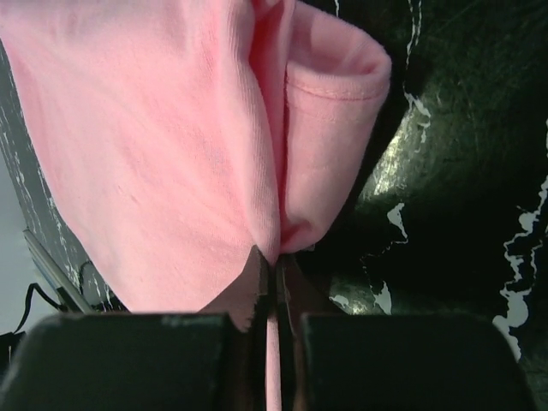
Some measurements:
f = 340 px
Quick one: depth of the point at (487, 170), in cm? ~9 cm
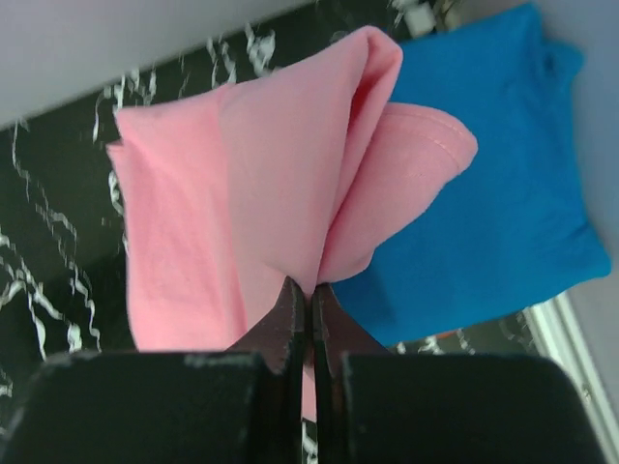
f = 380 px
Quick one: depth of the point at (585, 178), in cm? ~27 cm
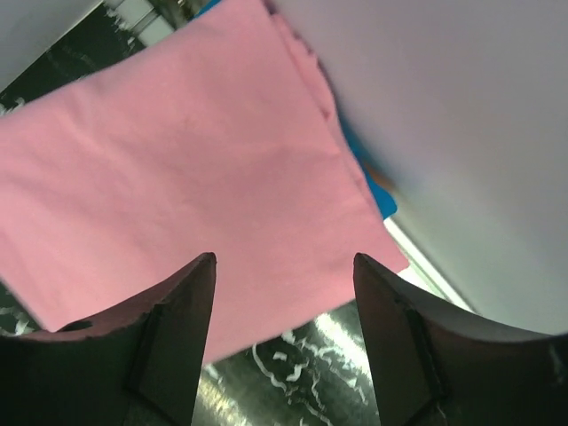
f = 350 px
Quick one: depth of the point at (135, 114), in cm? ~22 cm
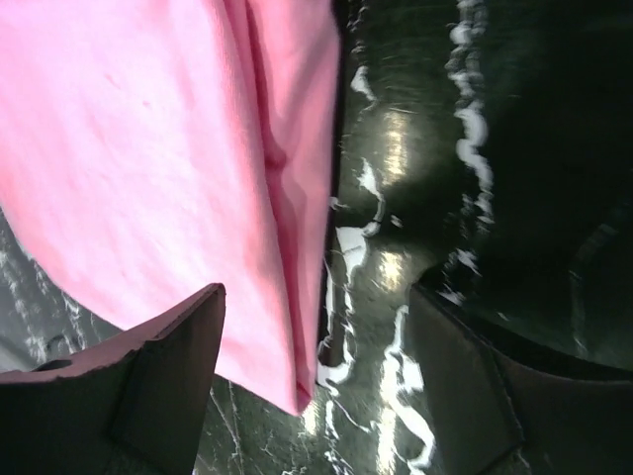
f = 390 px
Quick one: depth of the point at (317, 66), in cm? ~13 cm
